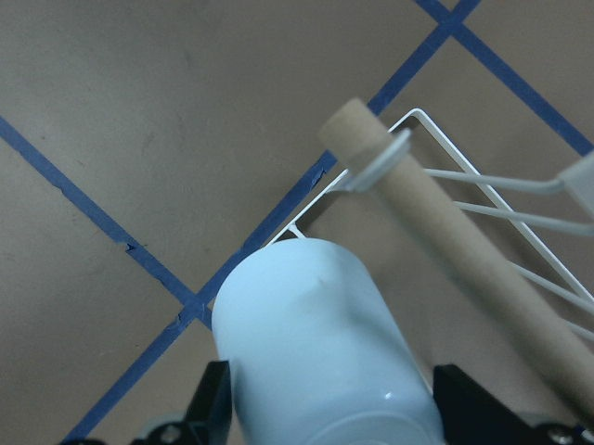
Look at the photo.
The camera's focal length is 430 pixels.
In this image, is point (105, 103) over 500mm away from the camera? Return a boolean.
false
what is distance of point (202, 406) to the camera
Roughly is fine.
~121mm
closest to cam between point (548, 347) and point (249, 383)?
point (249, 383)
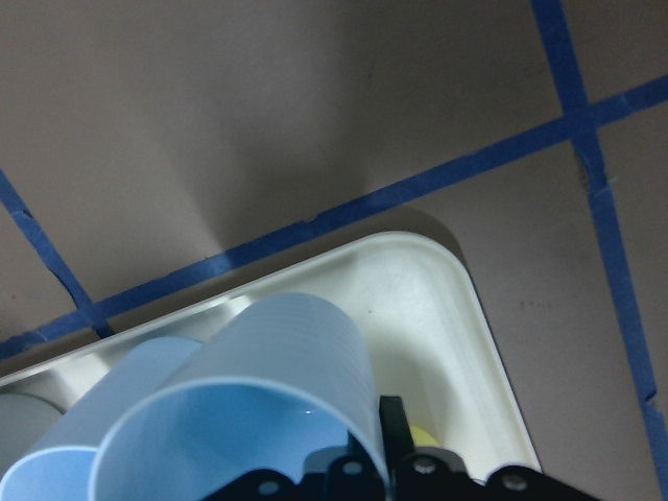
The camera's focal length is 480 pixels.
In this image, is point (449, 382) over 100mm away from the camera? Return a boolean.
true
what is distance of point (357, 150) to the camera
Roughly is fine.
~204mm
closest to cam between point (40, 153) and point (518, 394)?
point (40, 153)
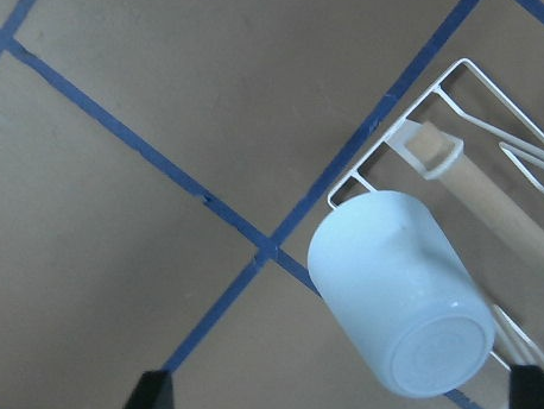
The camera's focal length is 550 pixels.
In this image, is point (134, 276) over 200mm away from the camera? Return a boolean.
true
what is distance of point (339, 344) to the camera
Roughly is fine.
~406mm
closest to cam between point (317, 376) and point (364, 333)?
point (364, 333)
